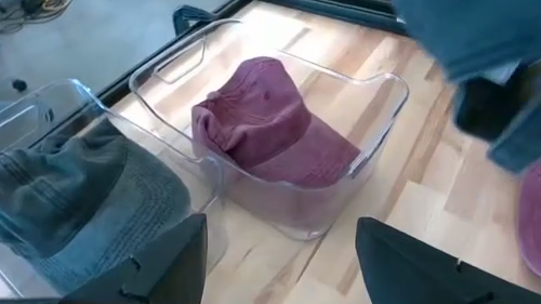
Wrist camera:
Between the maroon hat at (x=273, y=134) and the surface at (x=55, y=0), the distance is 311.3 centimetres.
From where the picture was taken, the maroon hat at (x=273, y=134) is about 35.8 centimetres away.
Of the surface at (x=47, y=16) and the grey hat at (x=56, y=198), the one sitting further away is the surface at (x=47, y=16).
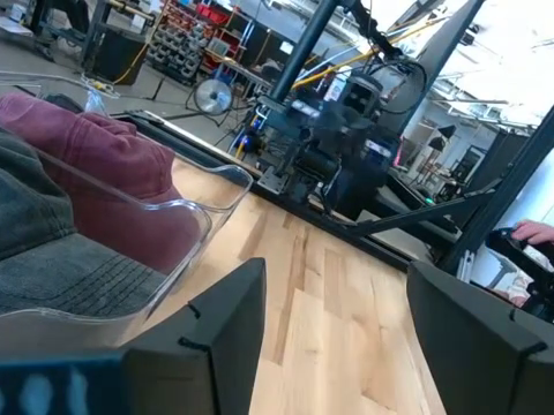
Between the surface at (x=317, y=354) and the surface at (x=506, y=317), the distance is 28.4 centimetres.
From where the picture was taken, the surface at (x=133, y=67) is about 332.6 centimetres away.
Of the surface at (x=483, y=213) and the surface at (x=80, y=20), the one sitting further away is the surface at (x=80, y=20).
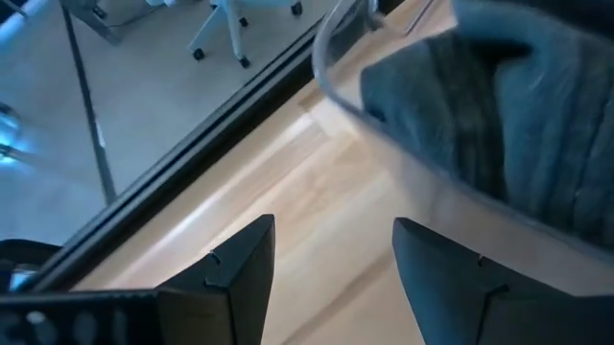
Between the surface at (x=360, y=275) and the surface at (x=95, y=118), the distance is 239.9 centimetres.
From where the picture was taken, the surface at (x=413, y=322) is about 14.3 centimetres away.
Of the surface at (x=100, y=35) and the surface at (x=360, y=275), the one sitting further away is the surface at (x=100, y=35).
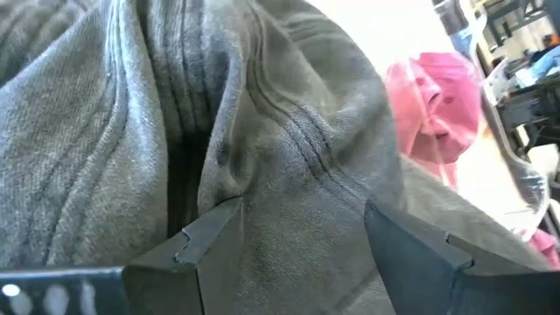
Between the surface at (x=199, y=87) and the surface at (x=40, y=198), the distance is 7.0 centimetres.
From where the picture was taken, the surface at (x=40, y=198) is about 9.6 centimetres away.
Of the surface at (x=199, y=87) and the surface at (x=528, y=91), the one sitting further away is the surface at (x=528, y=91).
